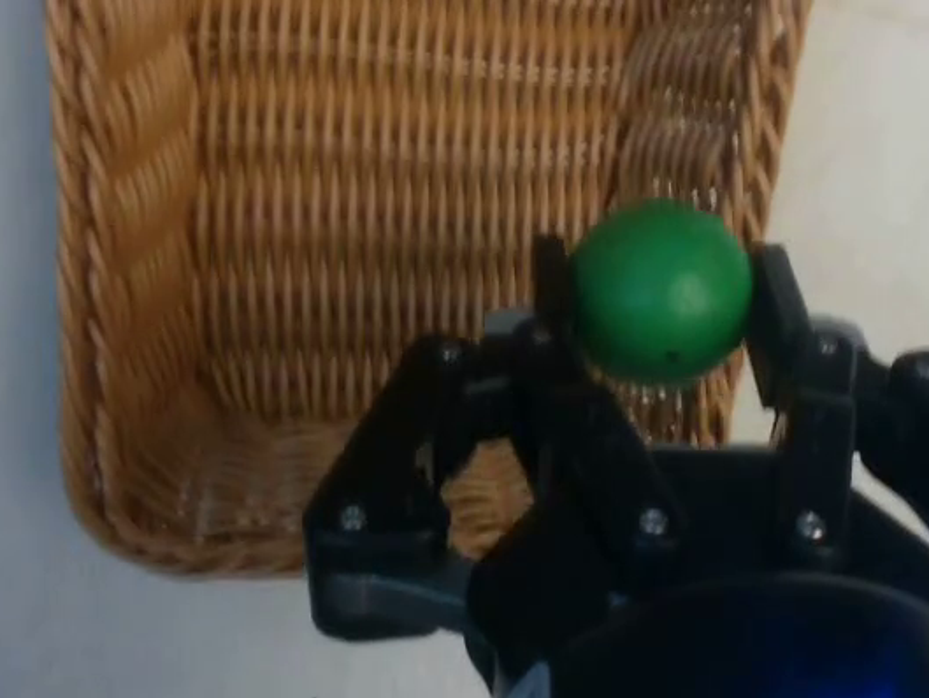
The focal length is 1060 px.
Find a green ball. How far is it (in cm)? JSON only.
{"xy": [664, 282], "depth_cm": 20.8}
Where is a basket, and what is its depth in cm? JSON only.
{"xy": [306, 185], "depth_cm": 32.1}
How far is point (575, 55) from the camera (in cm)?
32.3
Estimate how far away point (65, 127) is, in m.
0.256
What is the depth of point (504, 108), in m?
0.324
